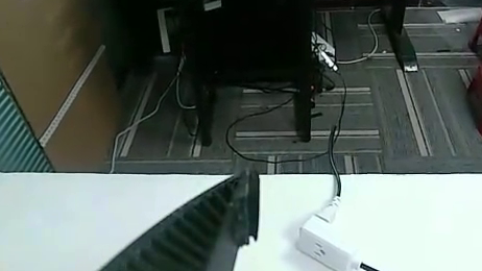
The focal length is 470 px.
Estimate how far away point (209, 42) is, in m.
1.581
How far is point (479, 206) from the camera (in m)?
0.430
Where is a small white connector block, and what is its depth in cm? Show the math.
Location: (320, 241)
Endpoints: (302, 228), (357, 265)
Span in pixels = √((357 − 302)² + (265 − 228)²) = 66 px
Physical span ≈ 5.3 cm
Distance = focal length × physical span ÷ span in pixels = 470 × 5.3 ÷ 66 = 37.7 cm
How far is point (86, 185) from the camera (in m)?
0.478
